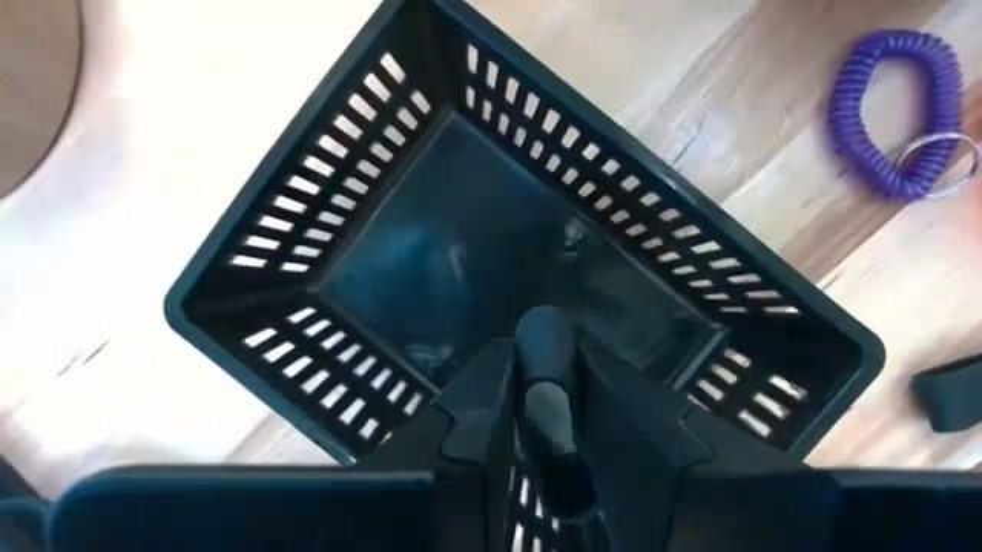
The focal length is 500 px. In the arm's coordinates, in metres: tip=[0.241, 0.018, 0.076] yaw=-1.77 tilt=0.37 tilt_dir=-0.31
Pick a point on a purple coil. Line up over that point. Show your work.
Purple coil: at (909, 45)
Going straight down, the gripper lands at: (540, 366)
Offset right in the image ~ 0.129 m
Offset up in the image ~ 0.097 m
Image right, in the arm's axes = (cos(yaw), sin(yaw)) = (cos(-1.77), sin(-1.77)) = (-0.198, -0.980)
Image up, in the arm's axes = (-sin(yaw), cos(yaw)) = (0.980, -0.198)
Move = offset right * image right + offset up * image up = 0.129 * (-0.198, -0.980) + 0.097 * (0.980, -0.198) = (0.070, -0.146) m
New position = tip + move = (0.241, 0.018) + (0.070, -0.146) = (0.311, -0.128) m
Distance to move = sqrt(0.070**2 + (-0.146)**2) = 0.162 m
Already lined up (within 0.02 m)? 0.162 >= 0.02, so no
